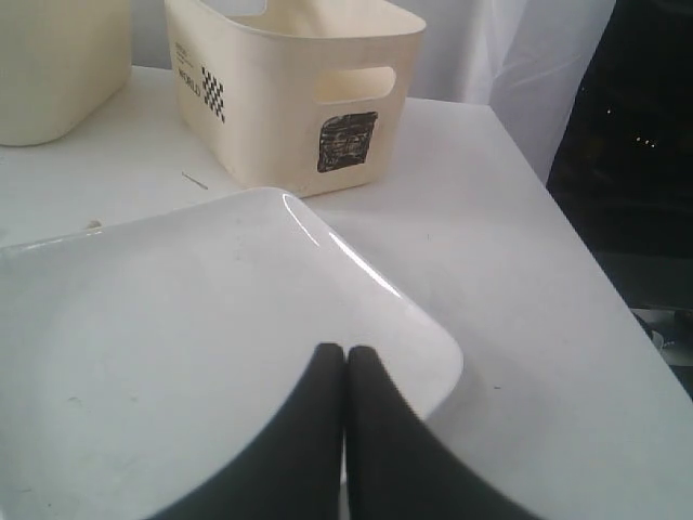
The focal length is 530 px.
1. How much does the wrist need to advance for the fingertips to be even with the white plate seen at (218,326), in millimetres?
207 millimetres.
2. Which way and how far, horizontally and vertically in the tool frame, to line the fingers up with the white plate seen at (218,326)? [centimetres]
Left: 8.2 centimetres / down: 10.3 centimetres.
